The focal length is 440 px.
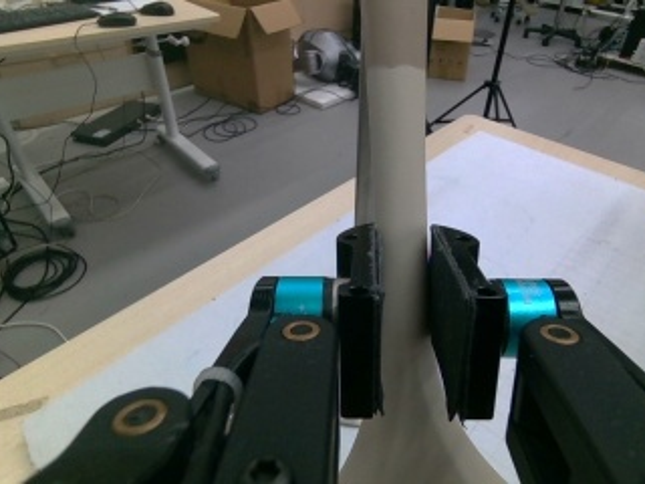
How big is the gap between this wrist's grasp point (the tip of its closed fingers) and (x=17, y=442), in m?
0.416

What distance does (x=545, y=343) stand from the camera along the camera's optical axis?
6.4 cm

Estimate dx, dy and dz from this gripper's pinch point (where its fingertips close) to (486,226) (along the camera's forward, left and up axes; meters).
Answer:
(0.468, -0.205, 0.028)

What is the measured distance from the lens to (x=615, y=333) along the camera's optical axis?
435 mm

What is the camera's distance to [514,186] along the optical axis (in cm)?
66.2

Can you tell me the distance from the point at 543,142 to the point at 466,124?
0.152 m

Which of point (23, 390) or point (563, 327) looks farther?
point (23, 390)

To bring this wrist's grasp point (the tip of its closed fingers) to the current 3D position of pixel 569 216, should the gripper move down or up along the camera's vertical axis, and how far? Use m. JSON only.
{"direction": "up", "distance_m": 0.044}

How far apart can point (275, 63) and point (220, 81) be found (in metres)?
0.340

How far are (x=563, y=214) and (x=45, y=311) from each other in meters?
1.383

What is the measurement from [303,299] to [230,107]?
2527mm

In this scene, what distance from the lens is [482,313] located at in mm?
72

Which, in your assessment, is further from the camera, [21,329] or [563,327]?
[21,329]

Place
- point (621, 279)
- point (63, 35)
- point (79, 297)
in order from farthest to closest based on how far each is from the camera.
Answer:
point (79, 297) → point (63, 35) → point (621, 279)

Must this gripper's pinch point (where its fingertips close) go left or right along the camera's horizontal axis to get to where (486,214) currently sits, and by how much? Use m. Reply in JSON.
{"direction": "right", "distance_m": 0.214}

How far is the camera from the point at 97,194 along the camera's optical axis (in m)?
1.795

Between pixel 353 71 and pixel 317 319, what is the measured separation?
8.745 ft

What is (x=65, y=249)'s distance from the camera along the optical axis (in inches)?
60.24

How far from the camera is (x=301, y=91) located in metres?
2.538

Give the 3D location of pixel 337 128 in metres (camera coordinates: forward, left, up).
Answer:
(2.262, -0.084, 0.588)

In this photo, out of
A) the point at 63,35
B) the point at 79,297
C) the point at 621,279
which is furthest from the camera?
the point at 79,297

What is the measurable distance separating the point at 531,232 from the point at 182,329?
0.449 meters

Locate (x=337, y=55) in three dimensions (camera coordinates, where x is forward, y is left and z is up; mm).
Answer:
(2553, -94, 1090)

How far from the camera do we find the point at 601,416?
50 millimetres

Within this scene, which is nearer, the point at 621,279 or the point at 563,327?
the point at 563,327

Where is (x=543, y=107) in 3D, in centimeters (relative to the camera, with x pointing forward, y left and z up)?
(252.2, -133.3, 81.0)

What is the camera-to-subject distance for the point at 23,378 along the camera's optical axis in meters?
0.434
